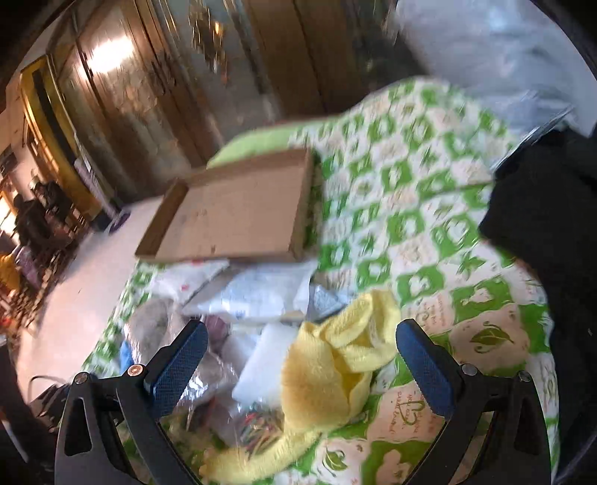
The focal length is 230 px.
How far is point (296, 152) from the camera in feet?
1.189

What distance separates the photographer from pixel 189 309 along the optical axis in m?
0.213

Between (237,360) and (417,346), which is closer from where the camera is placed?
(417,346)

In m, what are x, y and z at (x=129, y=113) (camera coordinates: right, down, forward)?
(-1.348, -1.109, 1.138)

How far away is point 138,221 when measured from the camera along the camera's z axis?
168.0cm

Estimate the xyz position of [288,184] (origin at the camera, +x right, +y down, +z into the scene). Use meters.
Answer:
(-0.021, -0.110, 0.345)

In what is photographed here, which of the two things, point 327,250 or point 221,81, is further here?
point 221,81

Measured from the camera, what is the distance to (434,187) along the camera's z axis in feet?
0.680

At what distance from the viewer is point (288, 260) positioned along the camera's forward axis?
9.60 inches

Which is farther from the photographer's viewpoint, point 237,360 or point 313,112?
point 313,112

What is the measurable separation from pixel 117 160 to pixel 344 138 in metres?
2.351

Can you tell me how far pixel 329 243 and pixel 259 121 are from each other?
1.168 m

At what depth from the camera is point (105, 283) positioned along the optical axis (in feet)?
4.020

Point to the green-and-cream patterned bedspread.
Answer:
(410, 407)

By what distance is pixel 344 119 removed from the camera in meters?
0.332

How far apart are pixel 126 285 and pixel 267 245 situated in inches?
11.12

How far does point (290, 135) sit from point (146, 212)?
76.64 inches

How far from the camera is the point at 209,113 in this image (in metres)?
1.114
